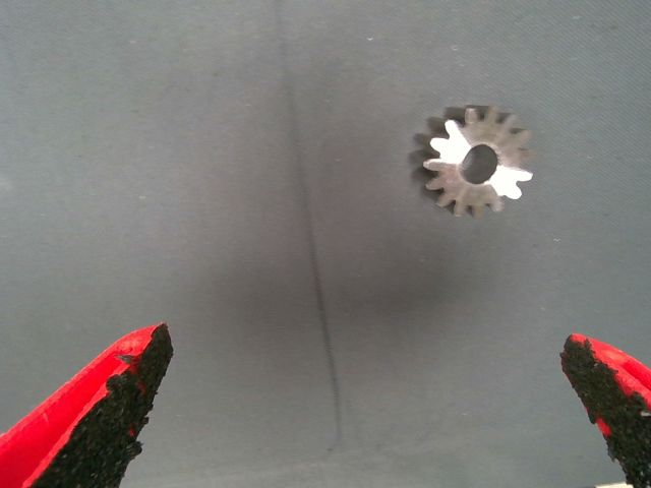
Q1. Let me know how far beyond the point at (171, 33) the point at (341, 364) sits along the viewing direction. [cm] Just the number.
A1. 6.1

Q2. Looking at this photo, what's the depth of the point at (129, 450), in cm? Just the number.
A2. 7.6

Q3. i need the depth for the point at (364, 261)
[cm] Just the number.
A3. 19.6

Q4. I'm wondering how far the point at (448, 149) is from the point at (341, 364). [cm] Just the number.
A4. 12.7

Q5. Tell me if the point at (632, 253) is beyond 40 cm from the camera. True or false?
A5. false

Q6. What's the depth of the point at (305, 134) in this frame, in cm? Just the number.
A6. 17.3

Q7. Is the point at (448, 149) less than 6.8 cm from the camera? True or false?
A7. false

